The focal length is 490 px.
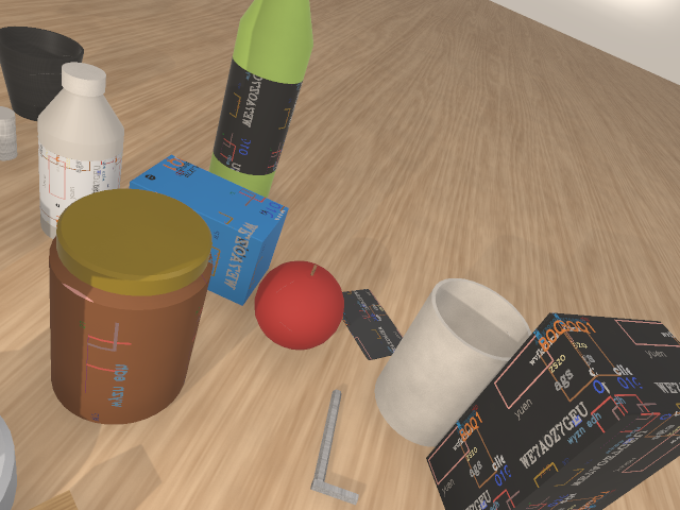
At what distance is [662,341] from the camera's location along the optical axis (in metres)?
0.31

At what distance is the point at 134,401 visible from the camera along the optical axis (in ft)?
1.01

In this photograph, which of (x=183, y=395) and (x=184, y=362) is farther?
(x=183, y=395)

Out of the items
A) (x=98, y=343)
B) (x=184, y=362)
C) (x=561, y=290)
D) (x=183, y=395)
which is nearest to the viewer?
(x=98, y=343)

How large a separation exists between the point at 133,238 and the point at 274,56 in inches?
10.86

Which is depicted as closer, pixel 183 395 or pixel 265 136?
pixel 183 395

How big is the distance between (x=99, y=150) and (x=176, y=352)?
0.19 m

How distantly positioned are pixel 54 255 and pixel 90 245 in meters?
0.03

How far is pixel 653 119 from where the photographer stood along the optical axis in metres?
2.10

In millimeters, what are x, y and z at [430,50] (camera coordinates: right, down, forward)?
(302, -679, 1616)

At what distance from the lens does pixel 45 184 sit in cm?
40.1

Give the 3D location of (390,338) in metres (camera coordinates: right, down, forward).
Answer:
(0.050, 0.082, 0.478)

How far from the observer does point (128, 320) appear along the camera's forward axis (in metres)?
0.26

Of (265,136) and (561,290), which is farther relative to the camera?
(561,290)

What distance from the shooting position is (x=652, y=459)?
11.74 inches

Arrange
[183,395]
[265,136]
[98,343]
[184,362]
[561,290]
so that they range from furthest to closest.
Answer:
[561,290] > [265,136] > [183,395] > [184,362] > [98,343]

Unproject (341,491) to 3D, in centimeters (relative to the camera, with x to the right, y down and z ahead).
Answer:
(0.1, 16.3, 33.5)

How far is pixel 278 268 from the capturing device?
408 millimetres

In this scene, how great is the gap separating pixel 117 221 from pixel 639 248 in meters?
0.91

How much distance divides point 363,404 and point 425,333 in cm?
9.5

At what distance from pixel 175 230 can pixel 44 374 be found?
15.2 centimetres

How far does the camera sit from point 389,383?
0.40 m

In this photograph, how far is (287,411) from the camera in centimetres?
37.7
